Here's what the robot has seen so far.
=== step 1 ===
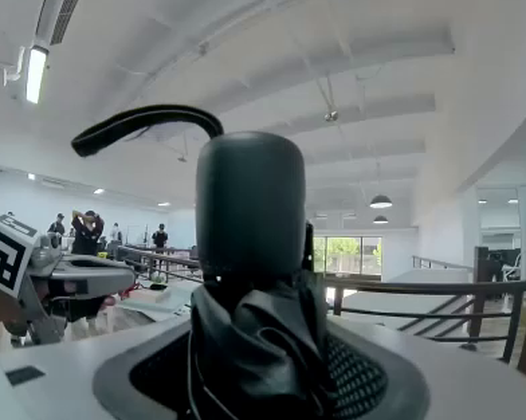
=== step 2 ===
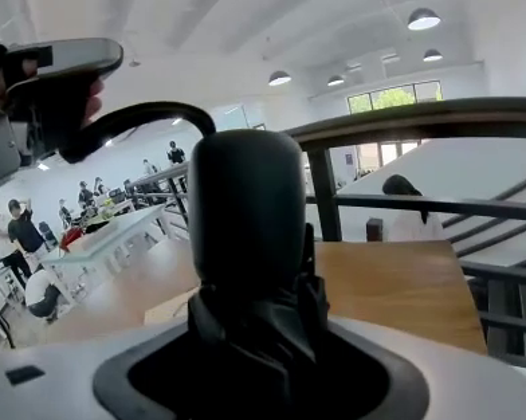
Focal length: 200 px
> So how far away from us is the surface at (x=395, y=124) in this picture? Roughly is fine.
About 0.4 meters
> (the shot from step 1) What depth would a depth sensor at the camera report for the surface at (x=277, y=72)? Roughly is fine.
About 2.5 meters
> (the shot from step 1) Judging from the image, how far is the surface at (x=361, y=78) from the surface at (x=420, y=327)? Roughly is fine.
About 3.3 meters
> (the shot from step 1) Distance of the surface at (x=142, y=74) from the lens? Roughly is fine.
About 2.1 meters
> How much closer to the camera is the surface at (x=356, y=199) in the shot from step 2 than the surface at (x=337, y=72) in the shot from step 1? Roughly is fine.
1.7 meters
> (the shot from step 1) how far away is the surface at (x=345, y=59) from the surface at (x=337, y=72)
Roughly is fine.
About 0.2 meters
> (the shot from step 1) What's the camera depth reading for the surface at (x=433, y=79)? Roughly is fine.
About 2.2 meters
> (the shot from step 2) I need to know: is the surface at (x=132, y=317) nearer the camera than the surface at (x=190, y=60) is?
Yes
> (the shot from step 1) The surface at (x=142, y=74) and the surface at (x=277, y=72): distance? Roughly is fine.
About 1.8 meters
